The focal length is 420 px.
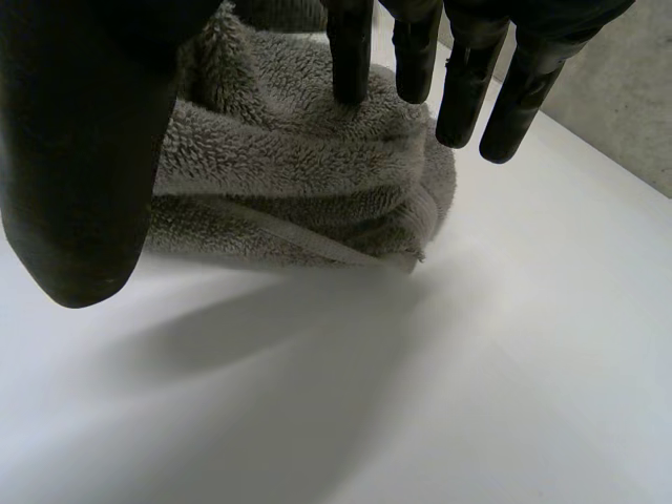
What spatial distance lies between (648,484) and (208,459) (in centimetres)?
18.5

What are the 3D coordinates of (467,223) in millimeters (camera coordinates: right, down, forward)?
(92, -17, 281)

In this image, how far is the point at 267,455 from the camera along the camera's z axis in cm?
13.1

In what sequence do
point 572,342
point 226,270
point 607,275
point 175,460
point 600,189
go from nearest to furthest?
point 175,460 → point 226,270 → point 572,342 → point 607,275 → point 600,189

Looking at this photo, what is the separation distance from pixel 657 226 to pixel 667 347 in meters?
0.253

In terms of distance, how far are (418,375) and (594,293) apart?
0.176 metres

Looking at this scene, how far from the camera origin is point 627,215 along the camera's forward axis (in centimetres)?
43.7

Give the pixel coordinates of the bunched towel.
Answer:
(303, 169)

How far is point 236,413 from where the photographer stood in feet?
0.446

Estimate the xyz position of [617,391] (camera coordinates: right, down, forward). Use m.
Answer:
(0.149, 0.075, 0.214)

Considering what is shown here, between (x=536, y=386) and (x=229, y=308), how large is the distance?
0.481ft

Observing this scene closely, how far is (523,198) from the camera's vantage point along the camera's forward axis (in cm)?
34.9

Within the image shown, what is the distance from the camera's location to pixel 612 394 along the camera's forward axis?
210mm

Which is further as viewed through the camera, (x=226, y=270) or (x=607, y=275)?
(x=607, y=275)

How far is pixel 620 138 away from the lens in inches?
23.34

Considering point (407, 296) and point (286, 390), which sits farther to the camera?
point (407, 296)

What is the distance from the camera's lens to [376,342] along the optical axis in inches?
6.96

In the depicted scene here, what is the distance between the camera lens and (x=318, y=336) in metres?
0.167
